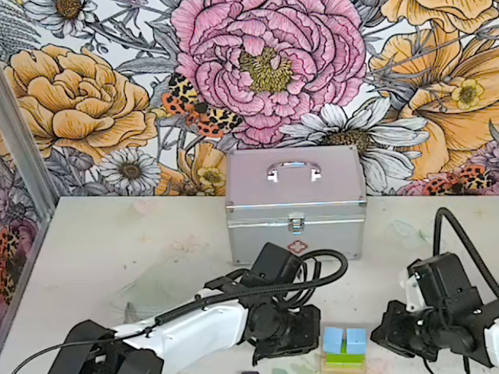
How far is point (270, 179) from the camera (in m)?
1.049
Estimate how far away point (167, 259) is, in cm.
112.6
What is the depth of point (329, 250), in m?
0.850
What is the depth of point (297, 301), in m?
0.825
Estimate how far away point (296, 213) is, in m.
1.019
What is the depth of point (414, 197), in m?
1.282
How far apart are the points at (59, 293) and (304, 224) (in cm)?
46.9
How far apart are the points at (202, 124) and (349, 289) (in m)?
0.424
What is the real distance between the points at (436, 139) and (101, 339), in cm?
83.4
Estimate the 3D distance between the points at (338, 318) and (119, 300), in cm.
40.2
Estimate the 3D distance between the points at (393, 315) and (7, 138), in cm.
78.9
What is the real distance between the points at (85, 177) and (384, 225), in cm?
63.5
